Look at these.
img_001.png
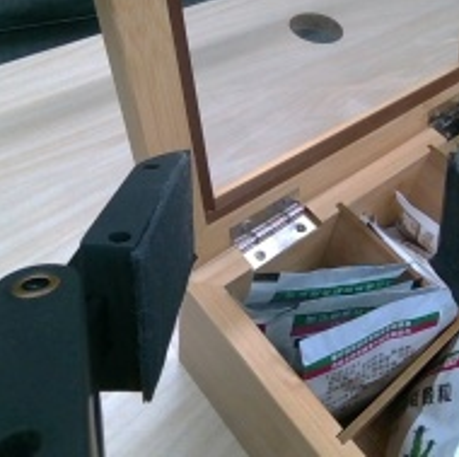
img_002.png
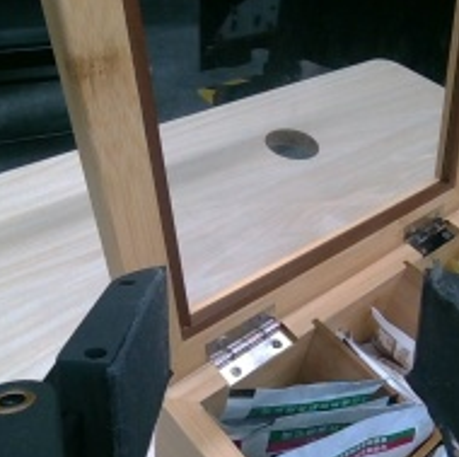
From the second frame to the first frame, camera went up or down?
down
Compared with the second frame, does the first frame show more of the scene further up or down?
down
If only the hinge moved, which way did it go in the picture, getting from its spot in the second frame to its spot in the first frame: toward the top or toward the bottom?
toward the top
